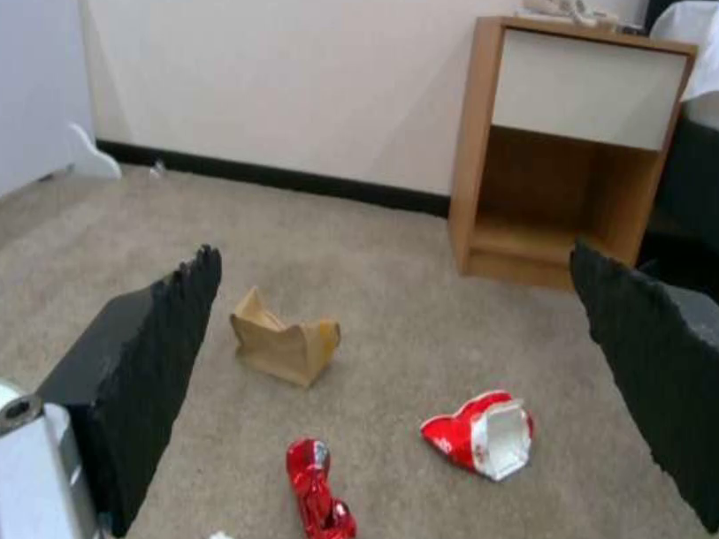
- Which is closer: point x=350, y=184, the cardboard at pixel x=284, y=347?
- the cardboard at pixel x=284, y=347
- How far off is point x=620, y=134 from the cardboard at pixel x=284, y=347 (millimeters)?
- 783 mm
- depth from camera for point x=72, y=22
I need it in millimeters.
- 1245 mm
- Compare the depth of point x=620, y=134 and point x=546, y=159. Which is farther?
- point x=546, y=159
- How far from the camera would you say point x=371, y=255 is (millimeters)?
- 1091 mm
